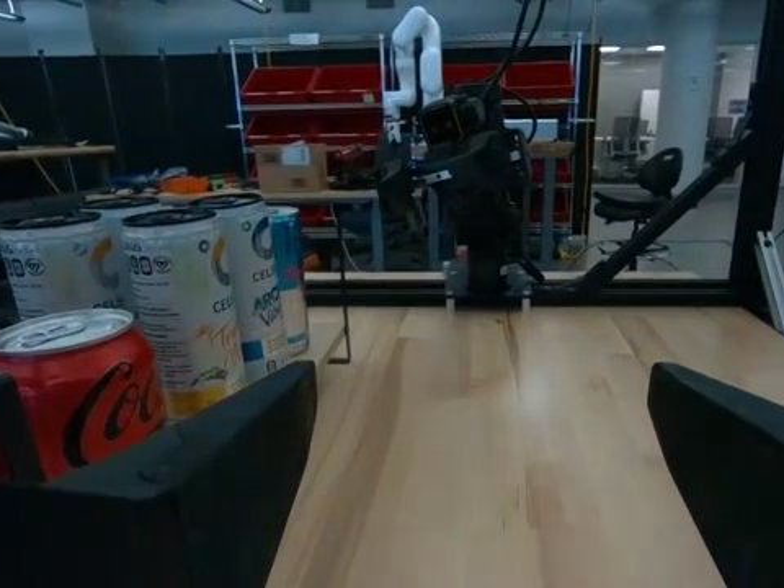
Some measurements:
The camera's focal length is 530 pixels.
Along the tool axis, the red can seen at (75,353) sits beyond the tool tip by 10 centimetres.
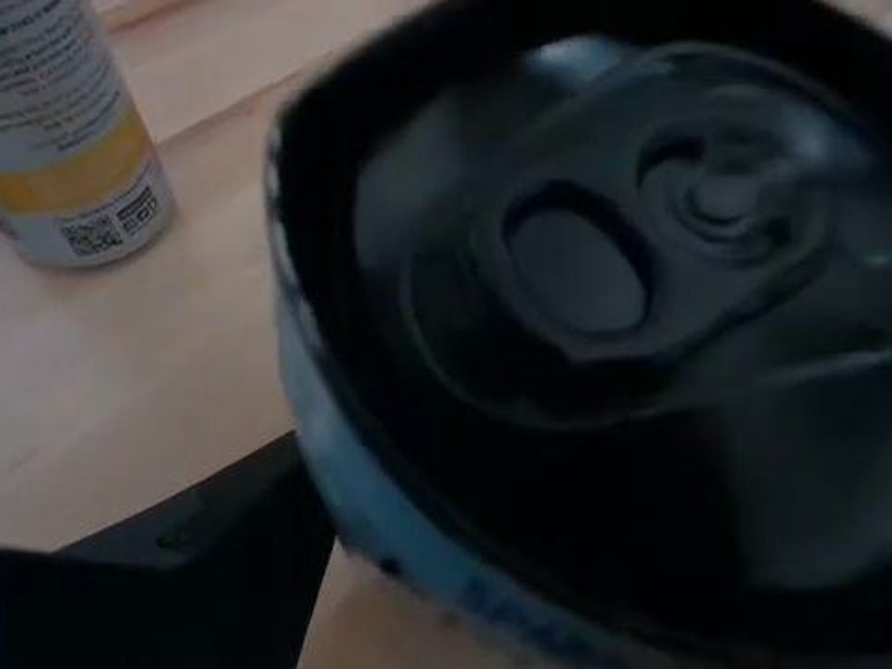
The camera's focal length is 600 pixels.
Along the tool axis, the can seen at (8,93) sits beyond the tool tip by 7 centimetres.
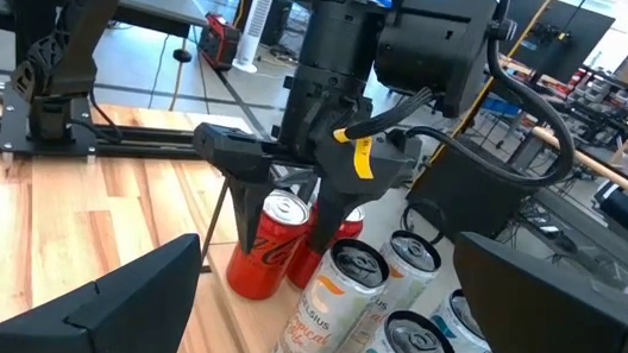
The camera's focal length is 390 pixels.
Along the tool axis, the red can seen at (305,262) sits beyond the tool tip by 30 centimetres.
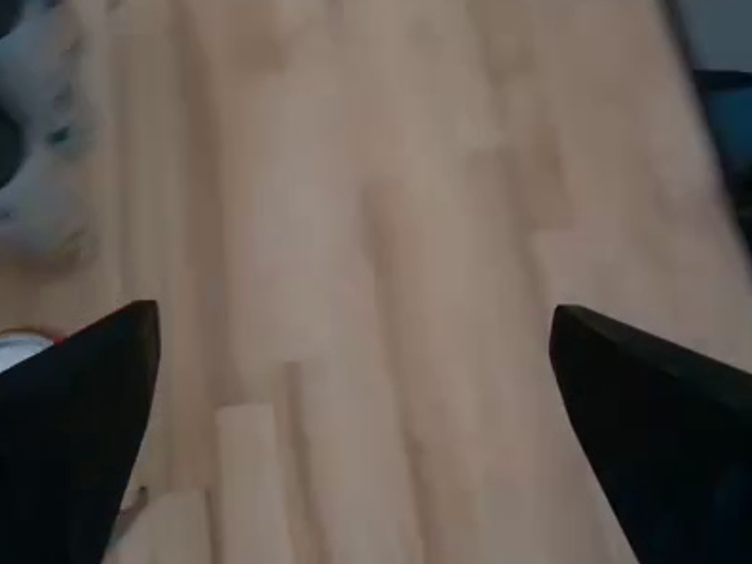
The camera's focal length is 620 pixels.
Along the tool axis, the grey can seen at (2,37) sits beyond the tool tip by 20 centimetres.
